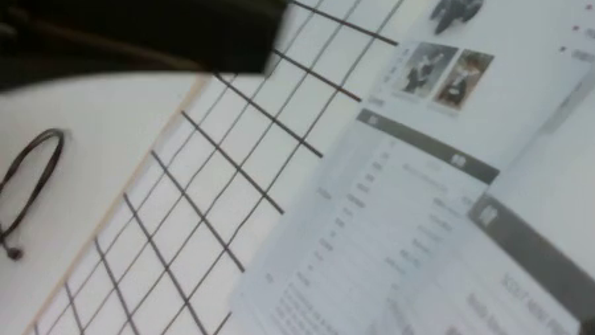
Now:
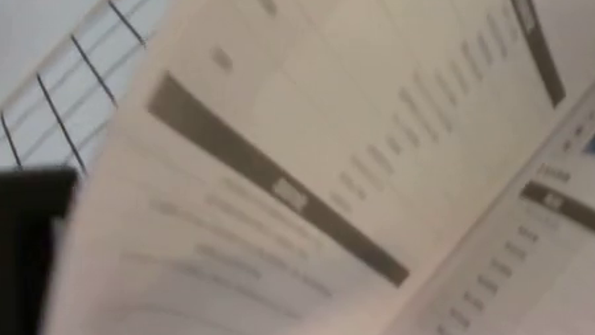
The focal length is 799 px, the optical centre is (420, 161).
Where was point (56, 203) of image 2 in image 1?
moved
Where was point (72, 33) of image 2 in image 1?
[152, 150]
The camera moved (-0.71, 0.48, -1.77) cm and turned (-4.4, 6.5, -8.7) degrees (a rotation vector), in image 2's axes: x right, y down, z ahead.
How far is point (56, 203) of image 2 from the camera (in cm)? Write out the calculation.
Match in image 1: it moved, so can't triangulate
Estimated depth ≈ 16.8 cm
